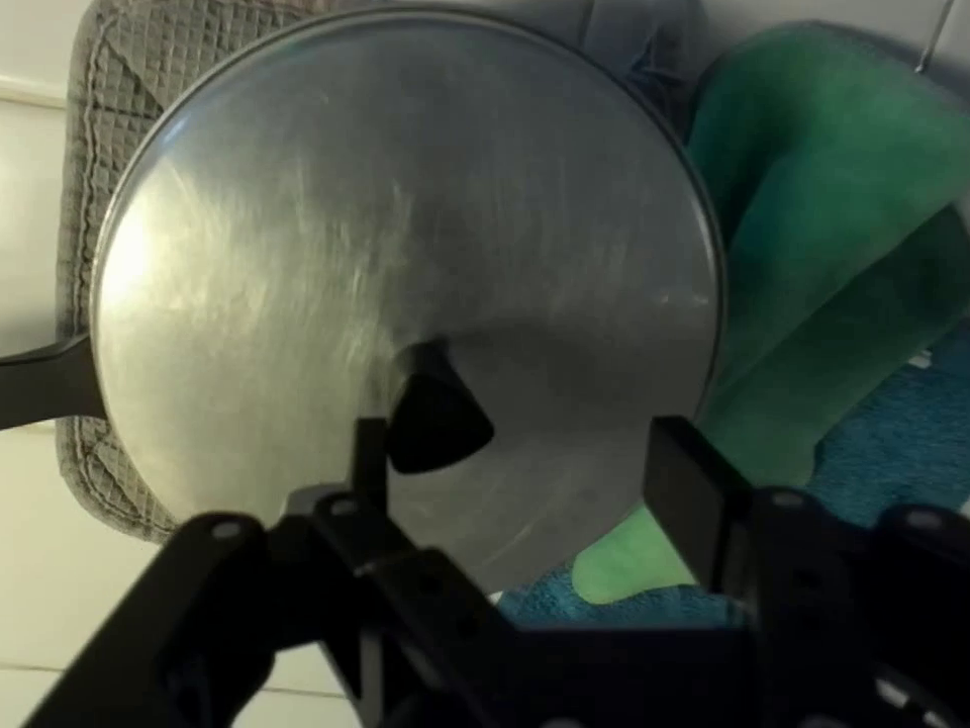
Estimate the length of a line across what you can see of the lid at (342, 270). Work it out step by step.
Real size ~ 15.4 cm
Opposite edges: (106, 215), (712, 356)
Apparent size = sqrt((712 - 106)**2 + (356 - 215)**2) = 622 px
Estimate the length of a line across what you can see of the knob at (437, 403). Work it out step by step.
Real size ~ 2.0 cm
Opposite edges: (386, 435), (466, 386)
Apparent size = sqrt((466 - 386)**2 + (435 - 386)**2) = 94 px
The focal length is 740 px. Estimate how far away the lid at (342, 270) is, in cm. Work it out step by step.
Depth = focal length * real size / apparent size = 740 * 15.4 / 622 = 18.3 cm
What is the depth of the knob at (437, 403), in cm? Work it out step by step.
Depth = focal length * real size / apparent size = 740 * 2.0 / 94 = 15.7 cm
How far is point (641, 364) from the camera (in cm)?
19.0
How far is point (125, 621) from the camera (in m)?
0.10
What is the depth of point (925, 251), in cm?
24.7
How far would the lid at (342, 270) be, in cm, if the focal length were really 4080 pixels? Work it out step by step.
Depth = focal length * real size / apparent size = 4080 * 15.4 / 622 = 101.0 cm
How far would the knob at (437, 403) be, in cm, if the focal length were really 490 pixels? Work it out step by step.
Depth = focal length * real size / apparent size = 490 * 2.0 / 94 = 10.4 cm
